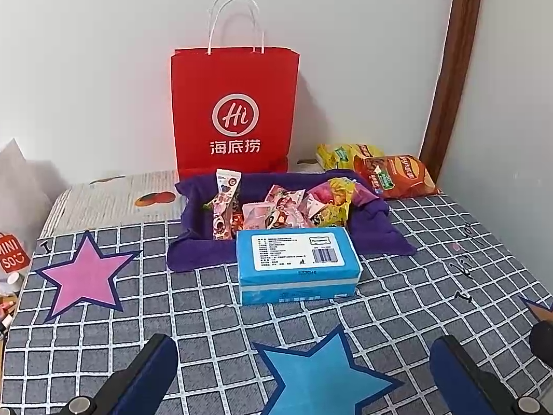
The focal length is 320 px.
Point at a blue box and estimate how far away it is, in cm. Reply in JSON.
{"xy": [293, 263], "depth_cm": 39.5}
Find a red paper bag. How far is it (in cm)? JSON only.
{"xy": [232, 97], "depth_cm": 50.4}
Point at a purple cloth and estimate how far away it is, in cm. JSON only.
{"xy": [195, 249], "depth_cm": 43.6}
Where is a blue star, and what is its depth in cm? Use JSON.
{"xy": [325, 392], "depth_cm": 32.2}
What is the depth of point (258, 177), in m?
0.606
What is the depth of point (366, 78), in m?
0.691
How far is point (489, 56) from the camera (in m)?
0.603
